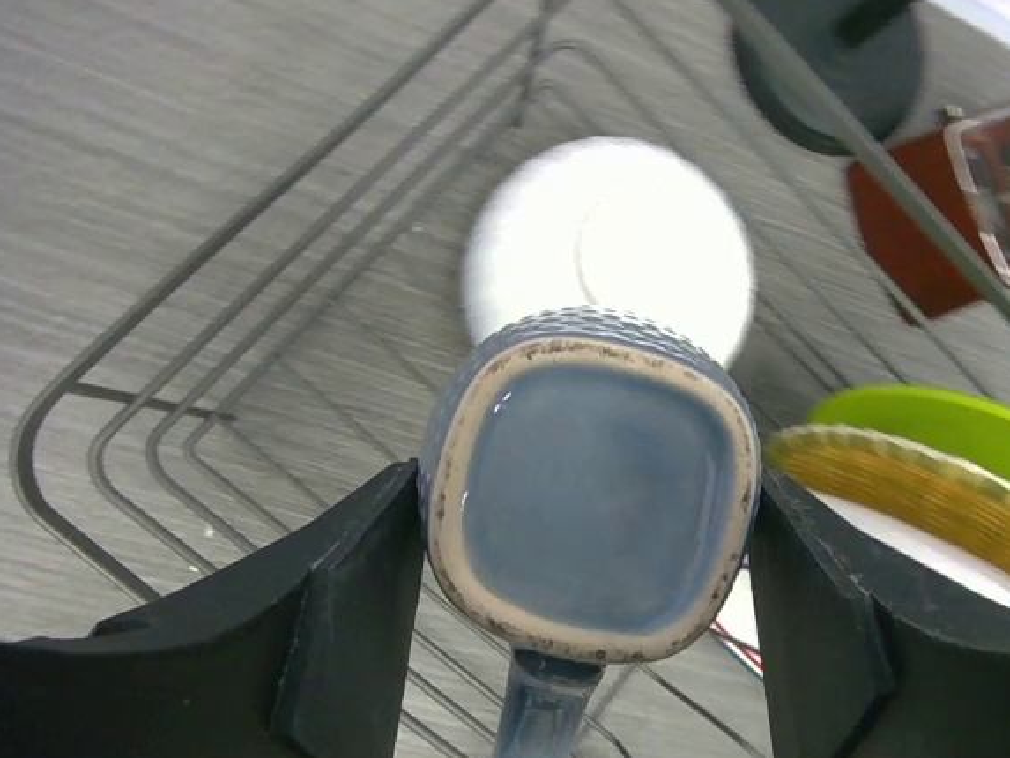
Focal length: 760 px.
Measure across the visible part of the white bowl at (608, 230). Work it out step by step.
Physical size ≈ 10.4 cm
Opposite edges: (471, 234), (750, 257)
Apparent size = √((750 - 471)² + (257 - 234)²) = 280 px
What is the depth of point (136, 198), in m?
0.293
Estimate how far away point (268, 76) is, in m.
0.311
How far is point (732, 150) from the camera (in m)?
0.376
